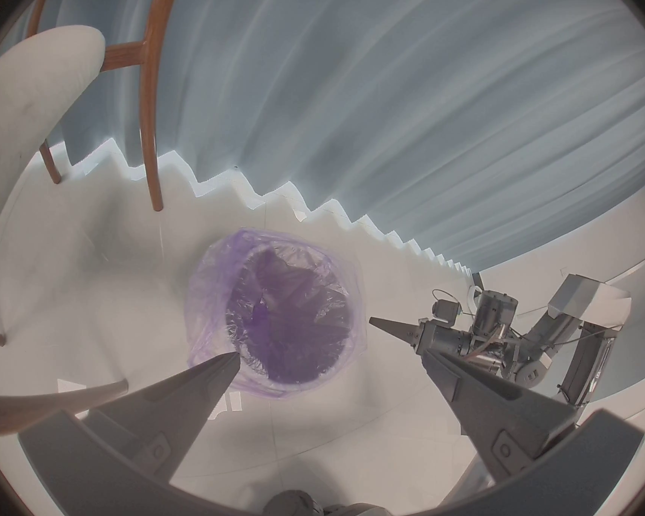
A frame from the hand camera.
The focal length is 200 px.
**How do pixel (x=477, y=280) and pixel (x=324, y=373) compare, which is closer to the camera?**
pixel (x=324, y=373)

**How do pixel (x=152, y=275) and pixel (x=348, y=241) compare, which is closer to the camera?**
pixel (x=152, y=275)

**How do pixel (x=436, y=270) and pixel (x=378, y=269) compare, which is closer to the camera?**
pixel (x=378, y=269)

